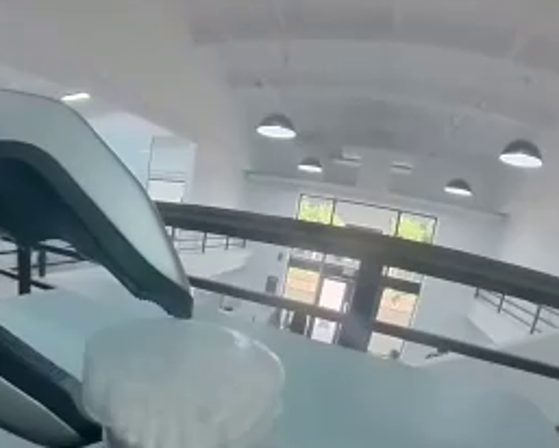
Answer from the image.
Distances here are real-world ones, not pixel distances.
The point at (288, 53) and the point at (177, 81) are 1.67 m apart.
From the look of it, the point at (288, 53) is 4.82 m from the camera.
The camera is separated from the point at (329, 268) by 6.75 m.
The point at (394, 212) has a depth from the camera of 6.51 m.
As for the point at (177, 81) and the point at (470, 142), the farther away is the point at (470, 142).
